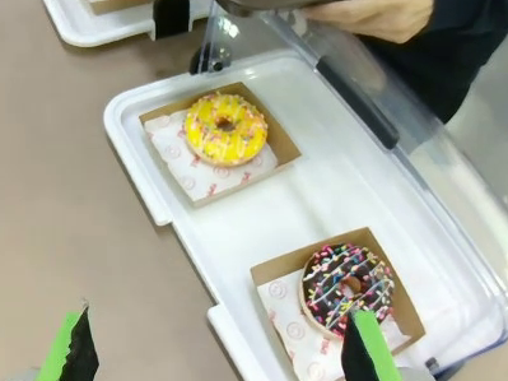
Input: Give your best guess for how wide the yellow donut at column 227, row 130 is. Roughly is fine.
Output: 9 centimeters.
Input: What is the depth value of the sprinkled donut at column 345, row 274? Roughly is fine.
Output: 43 centimeters.
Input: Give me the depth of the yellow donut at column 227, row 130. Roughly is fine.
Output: 52 centimeters.
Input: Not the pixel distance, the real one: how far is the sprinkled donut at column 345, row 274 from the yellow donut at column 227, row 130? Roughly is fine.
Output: 21 centimeters.
